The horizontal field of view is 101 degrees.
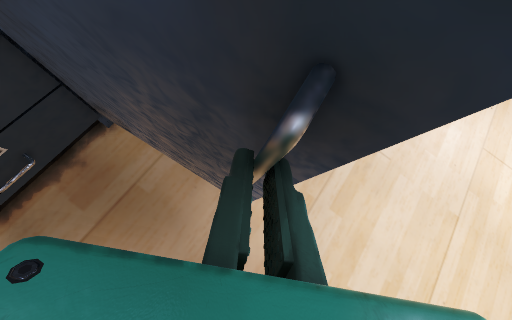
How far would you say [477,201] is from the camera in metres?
0.968

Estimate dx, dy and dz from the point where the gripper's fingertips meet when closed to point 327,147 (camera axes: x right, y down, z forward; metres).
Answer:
(0.042, -0.004, -0.016)

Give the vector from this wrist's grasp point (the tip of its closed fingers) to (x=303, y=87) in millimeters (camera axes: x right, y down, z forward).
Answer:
(16, -23, -67)

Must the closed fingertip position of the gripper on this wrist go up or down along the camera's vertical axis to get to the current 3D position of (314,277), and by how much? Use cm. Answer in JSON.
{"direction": "down", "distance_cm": 3.9}

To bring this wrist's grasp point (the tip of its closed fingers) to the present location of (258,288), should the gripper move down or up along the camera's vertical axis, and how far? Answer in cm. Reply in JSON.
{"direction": "down", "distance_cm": 3.0}

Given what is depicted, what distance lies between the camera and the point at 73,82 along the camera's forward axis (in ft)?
1.421

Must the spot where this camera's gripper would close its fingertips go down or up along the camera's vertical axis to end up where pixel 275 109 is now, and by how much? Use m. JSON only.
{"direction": "up", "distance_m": 0.026}

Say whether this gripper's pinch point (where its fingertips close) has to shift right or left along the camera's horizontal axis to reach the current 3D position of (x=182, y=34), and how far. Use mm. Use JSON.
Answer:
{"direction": "left", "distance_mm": 41}

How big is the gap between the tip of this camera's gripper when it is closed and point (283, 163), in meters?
0.031

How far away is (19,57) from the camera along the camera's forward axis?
0.413 meters

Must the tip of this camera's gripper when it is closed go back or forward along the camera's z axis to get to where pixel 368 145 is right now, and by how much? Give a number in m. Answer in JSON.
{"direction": "back", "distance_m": 0.038}

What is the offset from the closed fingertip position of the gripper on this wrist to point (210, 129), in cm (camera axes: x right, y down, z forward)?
(-4.9, -2.8, 7.5)

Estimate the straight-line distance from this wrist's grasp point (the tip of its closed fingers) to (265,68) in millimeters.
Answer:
61

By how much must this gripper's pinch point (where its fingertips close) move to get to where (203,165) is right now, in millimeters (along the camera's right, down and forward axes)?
(-113, 15, 303)

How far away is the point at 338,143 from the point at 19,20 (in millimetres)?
393

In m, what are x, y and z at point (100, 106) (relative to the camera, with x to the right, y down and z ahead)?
(-0.385, -0.132, 0.524)

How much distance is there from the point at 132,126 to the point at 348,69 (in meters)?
0.562

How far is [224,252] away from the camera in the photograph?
2.45 inches

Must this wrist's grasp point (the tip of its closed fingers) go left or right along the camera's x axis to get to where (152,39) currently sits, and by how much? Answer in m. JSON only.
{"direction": "left", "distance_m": 0.067}

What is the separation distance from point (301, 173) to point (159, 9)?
5.91 inches
